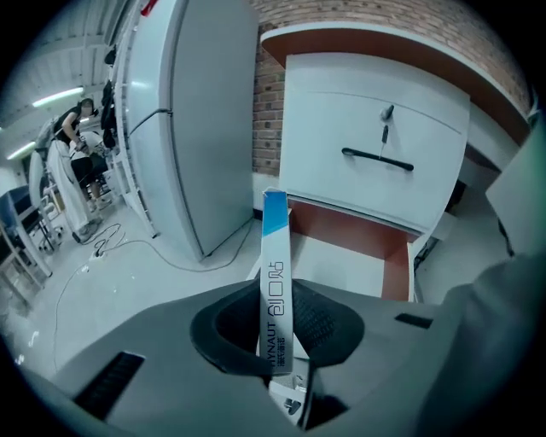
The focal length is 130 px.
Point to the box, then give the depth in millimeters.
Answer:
(275, 282), 93 millimeters

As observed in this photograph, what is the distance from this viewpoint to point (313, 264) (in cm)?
30.7

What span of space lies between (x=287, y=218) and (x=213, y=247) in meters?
0.729

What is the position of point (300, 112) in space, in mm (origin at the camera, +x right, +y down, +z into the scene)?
(49, -188, 189)

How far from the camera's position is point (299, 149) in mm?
223

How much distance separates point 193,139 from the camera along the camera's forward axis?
415 millimetres

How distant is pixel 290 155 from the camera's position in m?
0.236

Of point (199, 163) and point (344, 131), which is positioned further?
point (199, 163)

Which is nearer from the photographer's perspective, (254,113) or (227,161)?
(227,161)

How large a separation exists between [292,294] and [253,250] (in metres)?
0.723

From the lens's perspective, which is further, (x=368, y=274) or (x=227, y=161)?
(x=227, y=161)

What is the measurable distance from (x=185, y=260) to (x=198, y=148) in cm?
63.4

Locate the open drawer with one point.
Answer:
(401, 264)

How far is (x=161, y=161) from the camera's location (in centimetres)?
34.9

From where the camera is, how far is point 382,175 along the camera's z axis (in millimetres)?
174

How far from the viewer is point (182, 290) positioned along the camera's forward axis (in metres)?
0.523

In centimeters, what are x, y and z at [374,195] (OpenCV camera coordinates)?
(18.2, -3.9, 19.6)

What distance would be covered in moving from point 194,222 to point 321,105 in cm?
62.0

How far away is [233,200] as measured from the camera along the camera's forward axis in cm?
77.7
